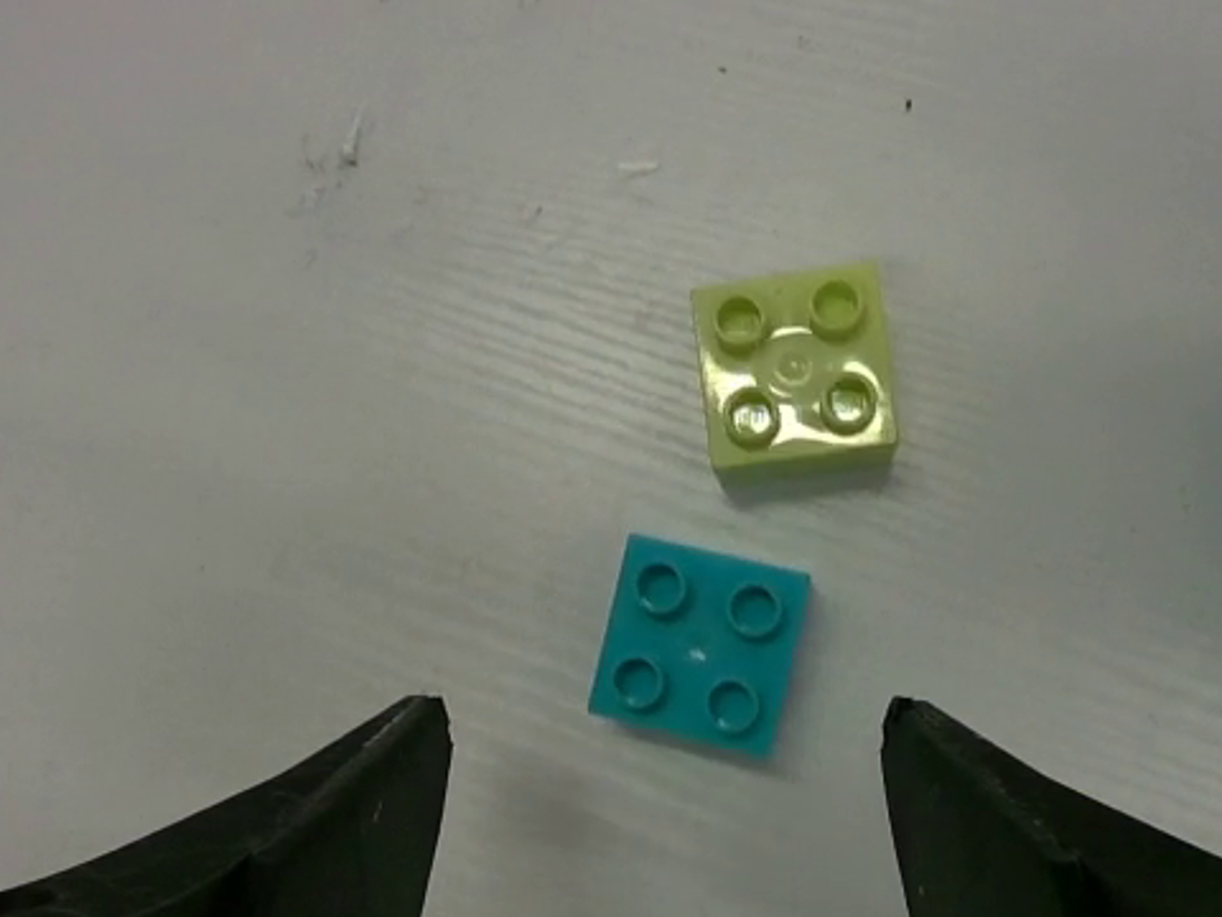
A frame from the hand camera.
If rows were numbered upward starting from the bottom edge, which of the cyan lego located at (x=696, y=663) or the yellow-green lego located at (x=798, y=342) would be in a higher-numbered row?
the yellow-green lego

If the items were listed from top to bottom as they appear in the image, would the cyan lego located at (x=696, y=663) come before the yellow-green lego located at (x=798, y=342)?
no

